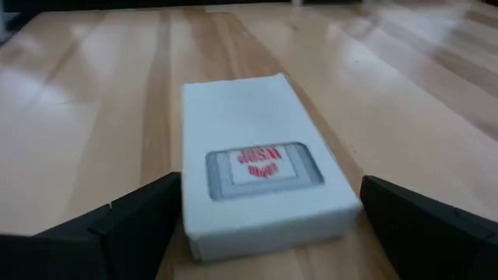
left/right distance from the fingertips to the small white card box seen at (261, 194)
0.6 centimeters left.
